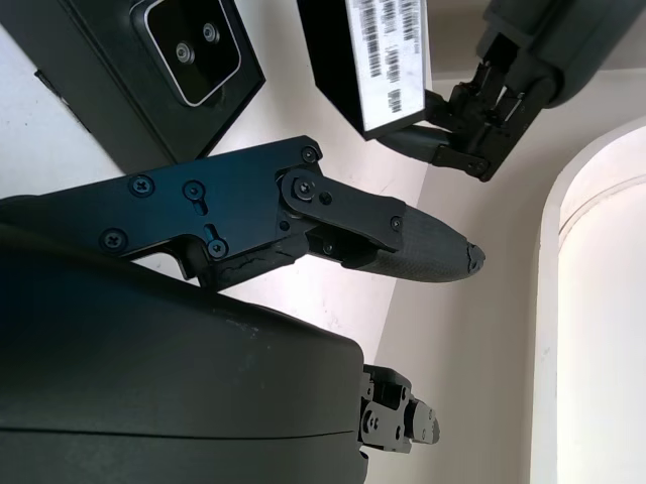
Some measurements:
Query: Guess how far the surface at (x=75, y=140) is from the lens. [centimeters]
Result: 18.6 cm.
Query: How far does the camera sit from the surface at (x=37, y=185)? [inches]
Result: Close to 6.8 in.
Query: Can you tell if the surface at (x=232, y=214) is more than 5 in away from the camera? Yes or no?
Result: no
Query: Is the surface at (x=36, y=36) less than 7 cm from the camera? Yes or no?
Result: no
